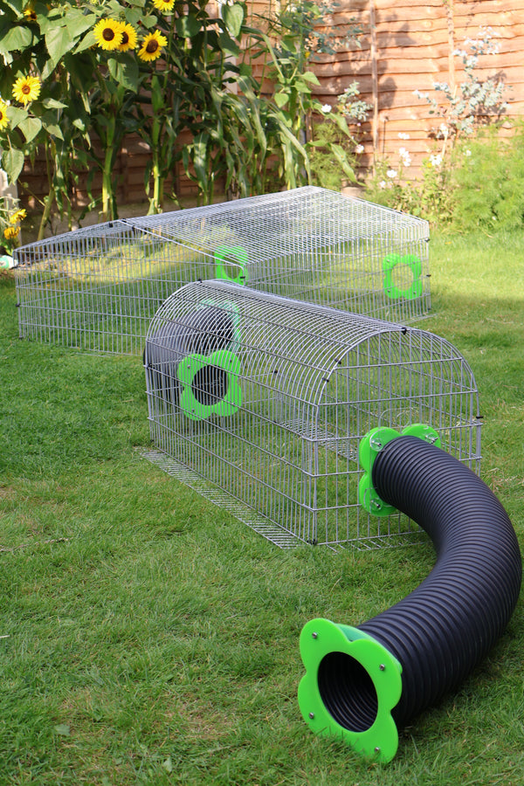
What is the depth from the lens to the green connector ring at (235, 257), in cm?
473.4
